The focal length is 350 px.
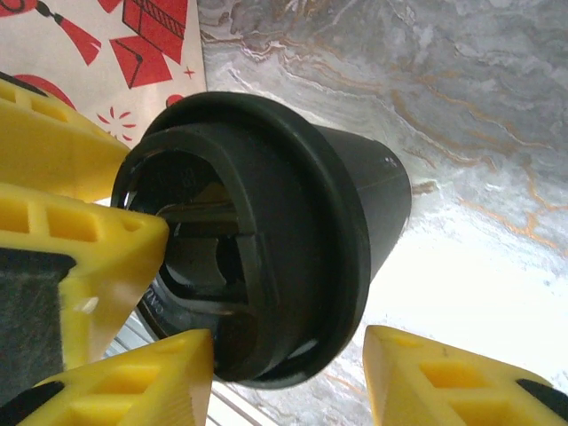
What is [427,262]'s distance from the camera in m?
0.178

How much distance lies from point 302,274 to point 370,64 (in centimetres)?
13.8

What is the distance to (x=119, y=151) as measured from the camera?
117 millimetres

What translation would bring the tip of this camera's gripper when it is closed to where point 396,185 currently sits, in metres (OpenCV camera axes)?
(0.046, -0.047, 0.052)

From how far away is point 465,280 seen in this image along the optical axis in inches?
6.66

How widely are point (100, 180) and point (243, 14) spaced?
151 mm

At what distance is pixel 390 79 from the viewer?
0.564 ft

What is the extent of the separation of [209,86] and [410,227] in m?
0.162

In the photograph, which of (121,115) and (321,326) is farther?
(121,115)

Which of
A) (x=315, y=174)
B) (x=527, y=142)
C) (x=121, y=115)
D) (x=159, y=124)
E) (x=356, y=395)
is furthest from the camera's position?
(x=356, y=395)

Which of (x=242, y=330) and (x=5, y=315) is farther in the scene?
(x=242, y=330)

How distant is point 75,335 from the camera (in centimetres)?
6.8

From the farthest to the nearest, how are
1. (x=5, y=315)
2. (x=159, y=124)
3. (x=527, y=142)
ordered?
(x=527, y=142) → (x=159, y=124) → (x=5, y=315)

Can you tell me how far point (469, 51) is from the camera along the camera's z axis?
0.152 m

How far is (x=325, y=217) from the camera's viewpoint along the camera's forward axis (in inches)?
3.32

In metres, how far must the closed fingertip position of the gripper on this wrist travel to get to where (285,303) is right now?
0.023

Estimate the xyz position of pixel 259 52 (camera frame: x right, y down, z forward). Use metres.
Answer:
(-0.016, -0.099, 0.212)

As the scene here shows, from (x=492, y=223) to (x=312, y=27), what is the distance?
13.7cm

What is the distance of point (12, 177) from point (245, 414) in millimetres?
251

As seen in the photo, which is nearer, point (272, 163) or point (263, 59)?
point (272, 163)

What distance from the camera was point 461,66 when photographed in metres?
0.154

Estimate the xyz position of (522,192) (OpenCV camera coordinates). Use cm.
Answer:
(10.4, -0.9, 15.0)

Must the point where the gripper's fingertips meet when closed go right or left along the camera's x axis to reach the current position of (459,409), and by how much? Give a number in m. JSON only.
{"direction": "right", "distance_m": 0.028}

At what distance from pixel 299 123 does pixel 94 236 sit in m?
0.055

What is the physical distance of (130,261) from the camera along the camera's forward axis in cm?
7.6

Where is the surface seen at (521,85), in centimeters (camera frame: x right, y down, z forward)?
(9.9, -5.4, 14.4)

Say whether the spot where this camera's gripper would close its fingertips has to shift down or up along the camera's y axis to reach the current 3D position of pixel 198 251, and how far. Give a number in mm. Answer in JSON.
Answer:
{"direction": "up", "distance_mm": 25}
